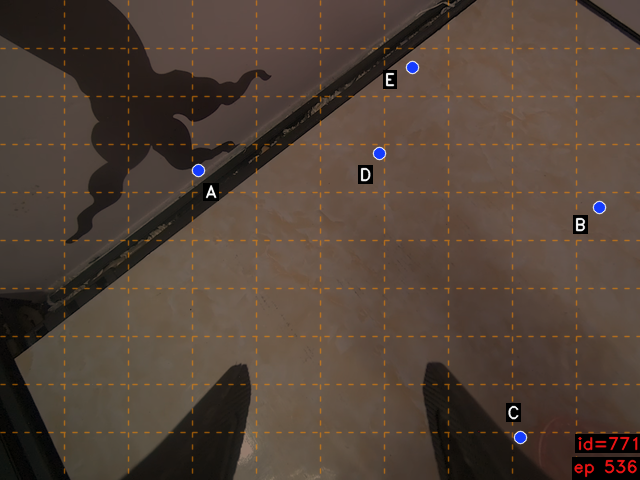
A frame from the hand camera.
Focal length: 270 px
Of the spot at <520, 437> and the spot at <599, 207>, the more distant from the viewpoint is the spot at <599, 207>.
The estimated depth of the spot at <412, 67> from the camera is 29.9 centimetres.
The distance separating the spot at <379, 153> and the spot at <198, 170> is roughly 20.8 centimetres.
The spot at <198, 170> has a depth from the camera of 31.8 centimetres.
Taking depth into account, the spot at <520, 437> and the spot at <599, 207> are 21.7 centimetres apart.
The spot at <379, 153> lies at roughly 27.4 centimetres from the camera.
